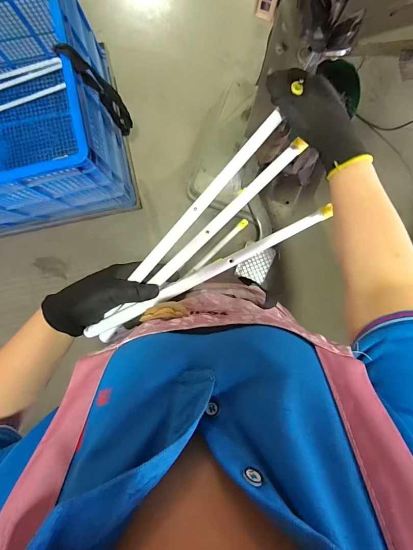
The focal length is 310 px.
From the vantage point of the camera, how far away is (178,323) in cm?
29.0

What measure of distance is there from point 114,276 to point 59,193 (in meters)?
0.75

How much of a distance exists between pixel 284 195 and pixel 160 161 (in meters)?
0.61

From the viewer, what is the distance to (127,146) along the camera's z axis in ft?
4.76

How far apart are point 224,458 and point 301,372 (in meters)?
0.08

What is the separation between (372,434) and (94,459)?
175 millimetres

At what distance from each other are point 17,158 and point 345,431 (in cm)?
164.6

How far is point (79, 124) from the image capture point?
0.80 meters

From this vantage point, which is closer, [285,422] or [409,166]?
[285,422]

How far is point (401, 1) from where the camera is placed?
0.24 m

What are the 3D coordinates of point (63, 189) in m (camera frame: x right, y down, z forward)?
(-0.454, -0.272, 1.001)

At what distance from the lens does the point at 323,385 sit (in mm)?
221

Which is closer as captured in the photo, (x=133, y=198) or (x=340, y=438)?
(x=340, y=438)

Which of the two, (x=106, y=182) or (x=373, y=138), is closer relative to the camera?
(x=106, y=182)

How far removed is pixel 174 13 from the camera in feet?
4.84

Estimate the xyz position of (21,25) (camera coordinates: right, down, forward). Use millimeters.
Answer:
(-688, -929, 1170)

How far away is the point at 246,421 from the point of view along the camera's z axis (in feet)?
0.68

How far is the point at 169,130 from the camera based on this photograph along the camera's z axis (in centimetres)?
146.8

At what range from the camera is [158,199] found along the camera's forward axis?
60.18 inches

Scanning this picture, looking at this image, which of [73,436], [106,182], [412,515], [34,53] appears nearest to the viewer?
[412,515]

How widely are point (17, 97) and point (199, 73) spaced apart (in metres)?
0.80

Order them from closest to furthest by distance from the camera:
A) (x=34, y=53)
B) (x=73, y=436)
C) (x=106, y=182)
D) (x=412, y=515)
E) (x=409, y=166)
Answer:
1. (x=412, y=515)
2. (x=73, y=436)
3. (x=106, y=182)
4. (x=34, y=53)
5. (x=409, y=166)

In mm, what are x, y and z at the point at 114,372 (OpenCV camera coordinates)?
(-71, 76, 245)
